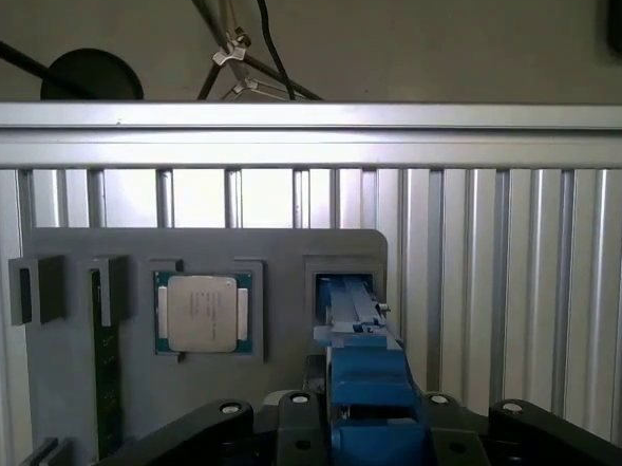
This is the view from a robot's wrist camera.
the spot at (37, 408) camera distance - 24 cm
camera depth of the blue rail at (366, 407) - 10 cm
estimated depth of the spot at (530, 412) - 10 cm
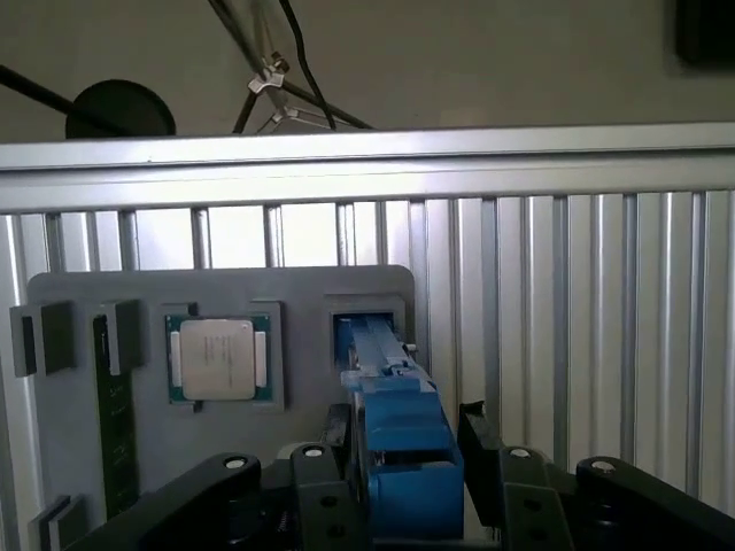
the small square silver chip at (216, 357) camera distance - 23 cm
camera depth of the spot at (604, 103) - 104 cm
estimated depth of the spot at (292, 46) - 101 cm
